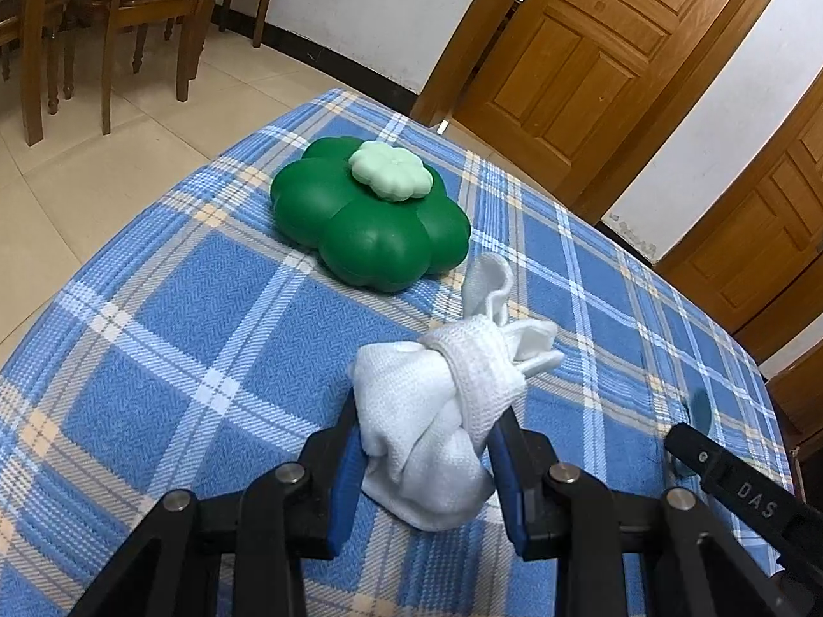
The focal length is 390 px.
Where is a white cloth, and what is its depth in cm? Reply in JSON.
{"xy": [430, 396], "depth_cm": 9.9}
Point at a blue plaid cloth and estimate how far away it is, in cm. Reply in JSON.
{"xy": [192, 356], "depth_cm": 11.0}
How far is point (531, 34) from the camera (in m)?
1.525
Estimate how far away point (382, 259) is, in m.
0.151
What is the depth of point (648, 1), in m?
1.167
